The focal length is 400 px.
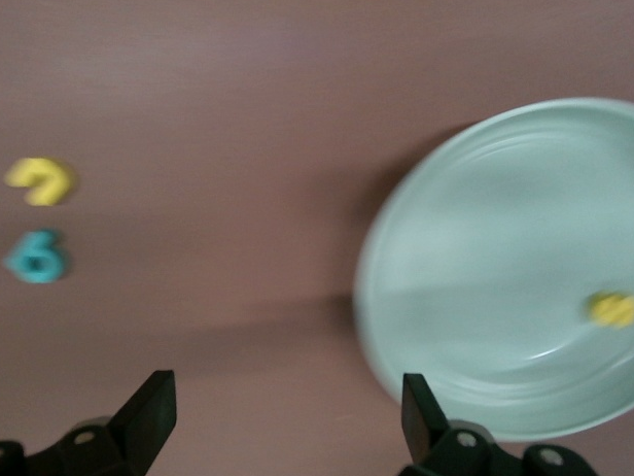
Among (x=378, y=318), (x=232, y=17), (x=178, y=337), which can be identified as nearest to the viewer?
(x=232, y=17)

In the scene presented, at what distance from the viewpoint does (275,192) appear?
0.230m

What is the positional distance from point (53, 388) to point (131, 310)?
0.089 meters

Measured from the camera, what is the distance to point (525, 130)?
0.203m

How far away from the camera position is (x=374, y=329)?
0.229 metres

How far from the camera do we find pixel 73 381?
273 millimetres

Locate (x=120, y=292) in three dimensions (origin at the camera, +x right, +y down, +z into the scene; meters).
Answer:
(-0.124, 0.034, 0.252)

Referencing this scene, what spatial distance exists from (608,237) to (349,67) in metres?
0.177

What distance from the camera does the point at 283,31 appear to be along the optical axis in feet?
0.673

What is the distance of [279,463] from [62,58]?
0.293m

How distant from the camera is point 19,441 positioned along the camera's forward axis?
0.947ft

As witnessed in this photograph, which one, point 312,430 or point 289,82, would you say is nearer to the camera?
point 289,82

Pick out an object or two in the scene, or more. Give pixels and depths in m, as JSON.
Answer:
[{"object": "green plate", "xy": [500, 268], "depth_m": 0.235}]

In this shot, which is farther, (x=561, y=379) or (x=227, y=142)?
(x=561, y=379)

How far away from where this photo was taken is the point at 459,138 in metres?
0.188

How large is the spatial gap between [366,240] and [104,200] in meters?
0.157

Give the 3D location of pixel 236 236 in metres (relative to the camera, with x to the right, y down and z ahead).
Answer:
(-0.048, -0.001, 0.239)

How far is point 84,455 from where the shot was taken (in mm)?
100
